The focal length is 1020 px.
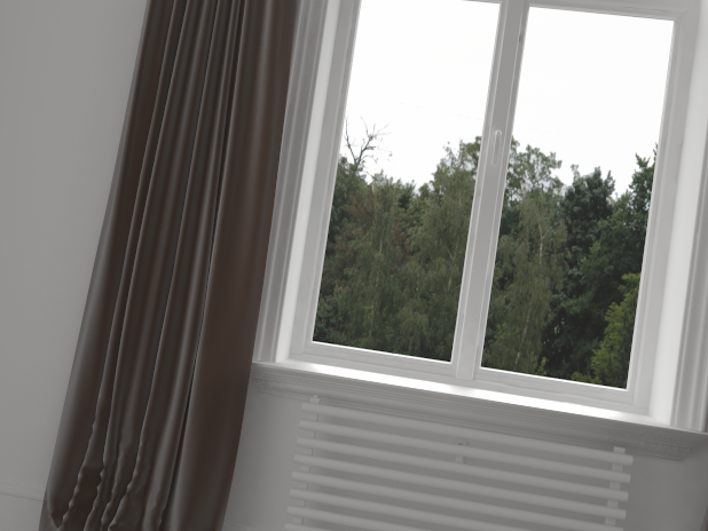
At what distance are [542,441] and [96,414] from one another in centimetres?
124

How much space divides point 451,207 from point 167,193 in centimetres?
94

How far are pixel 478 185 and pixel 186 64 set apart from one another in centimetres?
101

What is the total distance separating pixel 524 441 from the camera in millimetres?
2771

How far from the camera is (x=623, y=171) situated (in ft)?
10.7

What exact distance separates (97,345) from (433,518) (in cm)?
105

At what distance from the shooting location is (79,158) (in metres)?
3.01

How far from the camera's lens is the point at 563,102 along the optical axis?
327cm

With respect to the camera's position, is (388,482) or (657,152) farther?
(657,152)

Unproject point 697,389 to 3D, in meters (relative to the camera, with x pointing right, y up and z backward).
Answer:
(0.93, -0.34, -2.86)

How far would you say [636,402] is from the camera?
3179mm

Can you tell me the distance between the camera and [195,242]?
2853 mm

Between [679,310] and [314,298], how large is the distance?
1.10 meters

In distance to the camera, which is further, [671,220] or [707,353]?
[671,220]

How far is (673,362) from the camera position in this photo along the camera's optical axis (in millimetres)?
2940

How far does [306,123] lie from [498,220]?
705 millimetres

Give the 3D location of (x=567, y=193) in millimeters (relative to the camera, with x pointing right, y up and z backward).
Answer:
(670, 227, -3256)

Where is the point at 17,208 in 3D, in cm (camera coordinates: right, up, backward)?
(-102, 17, -302)

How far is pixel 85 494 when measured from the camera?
2863 millimetres

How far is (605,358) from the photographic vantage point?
3224 mm

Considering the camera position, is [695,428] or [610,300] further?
[610,300]
